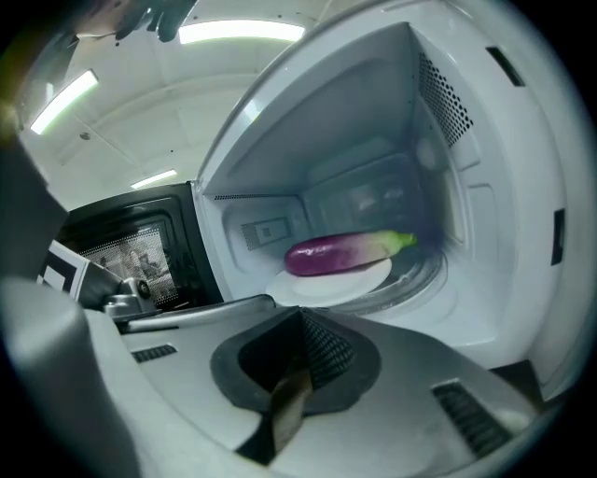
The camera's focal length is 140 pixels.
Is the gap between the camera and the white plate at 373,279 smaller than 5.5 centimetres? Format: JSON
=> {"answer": false}
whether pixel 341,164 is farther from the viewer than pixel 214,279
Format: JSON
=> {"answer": true}
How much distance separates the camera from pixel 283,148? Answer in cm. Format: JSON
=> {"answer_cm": 15.2}
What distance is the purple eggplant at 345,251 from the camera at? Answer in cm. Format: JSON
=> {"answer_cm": 15.2}
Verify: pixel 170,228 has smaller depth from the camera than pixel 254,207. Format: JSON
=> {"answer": true}
